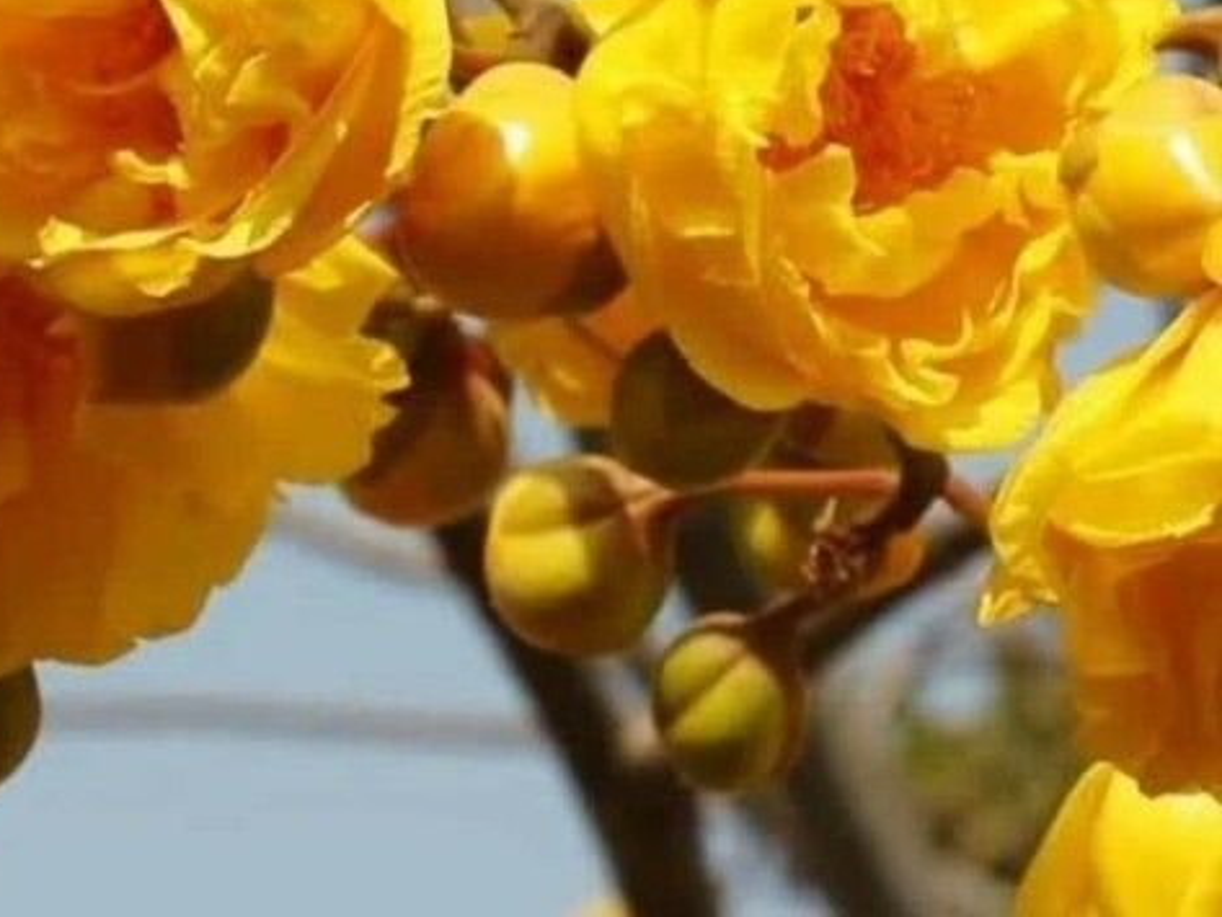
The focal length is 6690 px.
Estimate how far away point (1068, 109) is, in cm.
78.0
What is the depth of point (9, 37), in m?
0.76
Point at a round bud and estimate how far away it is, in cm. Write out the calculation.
Pixel: (507, 202)
Edge pixels: (492, 68), (517, 319)
Span in the image = √((517 - 492)² + (319 - 68)²) = 252 px
Physical span ≈ 3.0 cm
Distance from the camera = focal length × physical span / span in the image = 6690 × 3.0 / 252 = 79.6 cm
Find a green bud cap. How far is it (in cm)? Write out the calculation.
Pixel: (577, 556)
Edge pixels: (561, 461), (592, 654)
Span in the image = √((592 - 561)² + (654 - 461)²) = 195 px
Physical span ≈ 2.6 cm
Distance from the camera = focal length × physical span / span in the image = 6690 × 2.6 / 195 = 89.2 cm
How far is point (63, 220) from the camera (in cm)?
75.3
